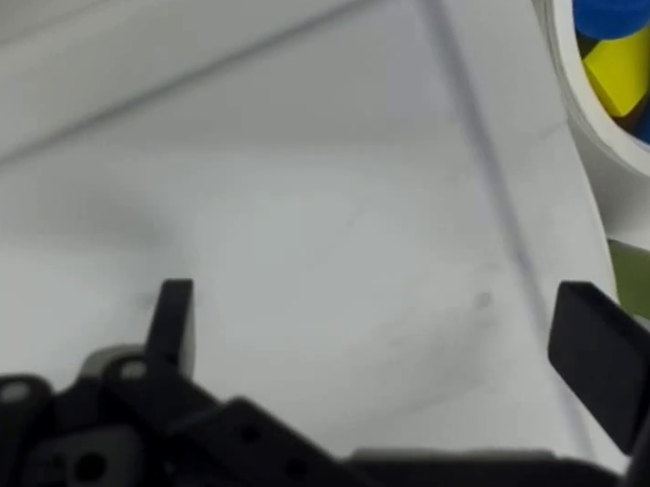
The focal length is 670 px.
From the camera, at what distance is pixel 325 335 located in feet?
0.564

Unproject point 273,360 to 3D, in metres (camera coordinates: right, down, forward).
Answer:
(-0.013, 0.030, 0.171)

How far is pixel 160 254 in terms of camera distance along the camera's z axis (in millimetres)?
154

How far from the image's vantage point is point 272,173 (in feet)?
0.503

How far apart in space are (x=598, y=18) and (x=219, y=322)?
174 mm

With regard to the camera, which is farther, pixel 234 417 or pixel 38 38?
pixel 38 38

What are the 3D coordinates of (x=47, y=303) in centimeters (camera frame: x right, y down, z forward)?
(-6.5, 1.4, 15.0)

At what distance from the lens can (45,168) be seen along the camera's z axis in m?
0.139

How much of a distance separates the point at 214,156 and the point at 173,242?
23 mm

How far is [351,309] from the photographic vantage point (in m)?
0.171

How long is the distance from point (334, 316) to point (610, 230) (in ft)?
0.701

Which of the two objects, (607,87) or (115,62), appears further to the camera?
(607,87)

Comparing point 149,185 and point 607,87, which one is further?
point 607,87

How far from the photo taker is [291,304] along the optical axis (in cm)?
16.7

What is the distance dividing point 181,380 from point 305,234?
6.0 centimetres

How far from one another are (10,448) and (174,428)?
2.3cm

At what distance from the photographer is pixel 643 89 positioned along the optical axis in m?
0.274

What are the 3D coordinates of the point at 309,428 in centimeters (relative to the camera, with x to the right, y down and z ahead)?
(-0.4, 4.9, 18.0)

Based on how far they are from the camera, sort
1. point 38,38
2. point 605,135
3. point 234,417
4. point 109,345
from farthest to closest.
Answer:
point 605,135 → point 109,345 → point 38,38 → point 234,417

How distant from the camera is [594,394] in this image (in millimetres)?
148

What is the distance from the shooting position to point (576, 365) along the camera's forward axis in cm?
15.5

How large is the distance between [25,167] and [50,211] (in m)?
0.011

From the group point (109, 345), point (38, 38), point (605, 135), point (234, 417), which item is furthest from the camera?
point (605, 135)
